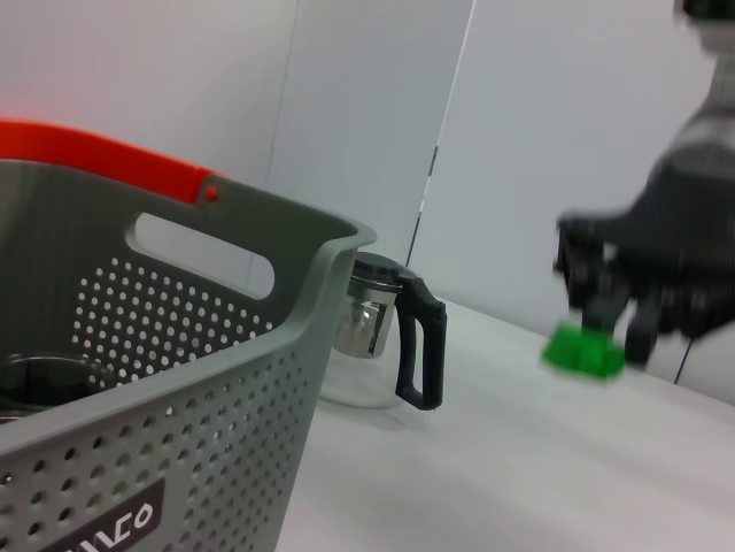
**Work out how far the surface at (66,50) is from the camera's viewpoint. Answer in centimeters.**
Approximately 45.3 centimeters.

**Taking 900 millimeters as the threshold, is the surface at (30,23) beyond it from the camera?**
No.

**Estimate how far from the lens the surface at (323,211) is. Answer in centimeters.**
Approximately 37.9 centimeters.

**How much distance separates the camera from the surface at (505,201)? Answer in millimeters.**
Approximately 952 millimeters.

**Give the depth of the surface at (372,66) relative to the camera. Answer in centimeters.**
Approximately 78.0 centimeters.

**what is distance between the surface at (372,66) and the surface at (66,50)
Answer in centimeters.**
Approximately 39.5 centimeters.

